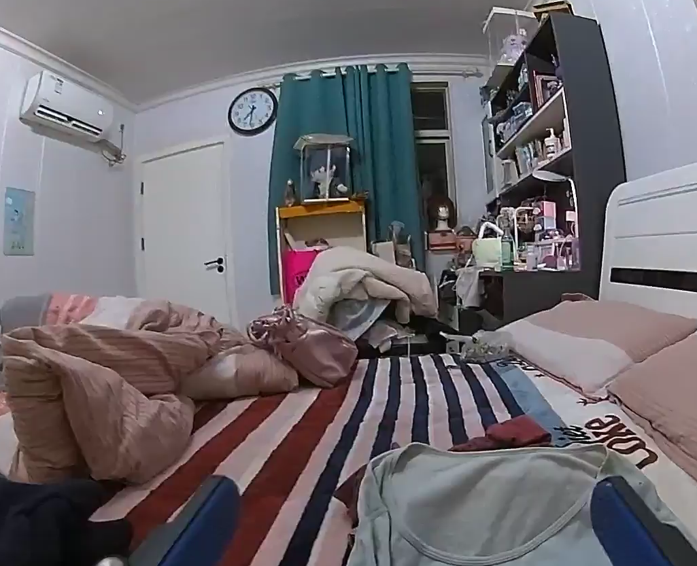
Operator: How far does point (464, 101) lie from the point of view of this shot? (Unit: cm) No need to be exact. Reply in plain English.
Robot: From where the picture was taken, point (464, 101) is about 299 cm away.
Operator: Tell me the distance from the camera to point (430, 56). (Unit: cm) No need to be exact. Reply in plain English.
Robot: The z-distance from the camera to point (430, 56) is 294 cm.
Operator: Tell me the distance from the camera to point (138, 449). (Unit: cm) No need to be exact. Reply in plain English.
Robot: The scene depth at point (138, 449) is 56 cm.
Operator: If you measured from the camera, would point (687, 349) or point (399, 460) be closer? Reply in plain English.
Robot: When point (687, 349) and point (399, 460) are compared by distance to the camera, the closer is point (399, 460).
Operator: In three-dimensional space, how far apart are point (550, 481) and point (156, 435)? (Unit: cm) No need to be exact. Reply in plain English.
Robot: A straight line from point (550, 481) to point (156, 435) would be 60 cm long.
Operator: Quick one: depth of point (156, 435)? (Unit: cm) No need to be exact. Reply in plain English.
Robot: The distance between the lens and point (156, 435) is 62 cm.
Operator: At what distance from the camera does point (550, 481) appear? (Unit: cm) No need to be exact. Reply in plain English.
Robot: Point (550, 481) sits 37 cm from the camera.
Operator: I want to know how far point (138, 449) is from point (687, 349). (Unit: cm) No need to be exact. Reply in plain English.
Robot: The real-world distance between point (138, 449) and point (687, 349) is approximately 105 cm.
